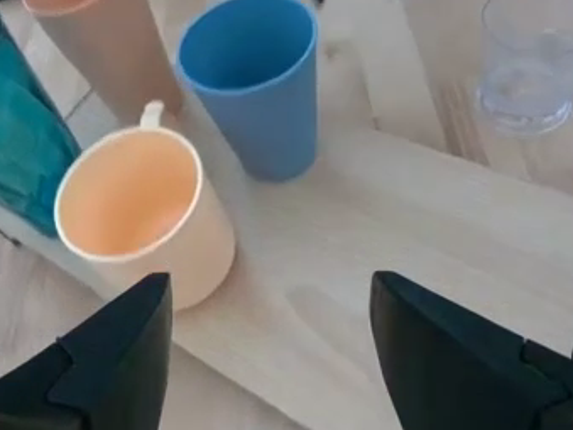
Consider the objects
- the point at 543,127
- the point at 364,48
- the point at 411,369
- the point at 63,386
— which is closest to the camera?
the point at 63,386

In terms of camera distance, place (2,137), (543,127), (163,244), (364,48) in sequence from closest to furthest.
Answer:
(163,244) → (2,137) → (543,127) → (364,48)

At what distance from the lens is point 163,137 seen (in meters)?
0.301

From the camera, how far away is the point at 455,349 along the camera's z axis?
0.256 ft

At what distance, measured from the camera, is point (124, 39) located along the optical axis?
0.346 metres

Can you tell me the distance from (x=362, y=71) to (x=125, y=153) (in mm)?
244

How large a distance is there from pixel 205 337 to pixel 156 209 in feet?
0.281

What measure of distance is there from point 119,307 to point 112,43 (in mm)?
299

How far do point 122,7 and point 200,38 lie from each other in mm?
56

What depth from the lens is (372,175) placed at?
36.8 cm

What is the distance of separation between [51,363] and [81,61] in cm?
32.9

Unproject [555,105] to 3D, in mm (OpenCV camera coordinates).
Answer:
(186, -77, 403)

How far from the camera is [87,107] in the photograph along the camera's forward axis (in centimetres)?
45.4

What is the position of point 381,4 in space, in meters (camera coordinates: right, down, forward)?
(0.086, -0.195, 0.515)

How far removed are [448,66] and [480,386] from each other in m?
0.428

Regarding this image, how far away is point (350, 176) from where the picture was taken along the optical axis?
0.370 m

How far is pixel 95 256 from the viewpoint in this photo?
264 mm

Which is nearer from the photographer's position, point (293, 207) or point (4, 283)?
point (293, 207)

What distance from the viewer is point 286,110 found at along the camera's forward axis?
31.0 centimetres

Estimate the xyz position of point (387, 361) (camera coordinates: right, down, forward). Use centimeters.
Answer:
(1.8, 2.6, 10.0)

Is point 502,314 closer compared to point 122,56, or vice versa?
point 502,314

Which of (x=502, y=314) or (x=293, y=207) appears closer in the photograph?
(x=502, y=314)

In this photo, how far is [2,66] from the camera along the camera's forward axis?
0.900ft
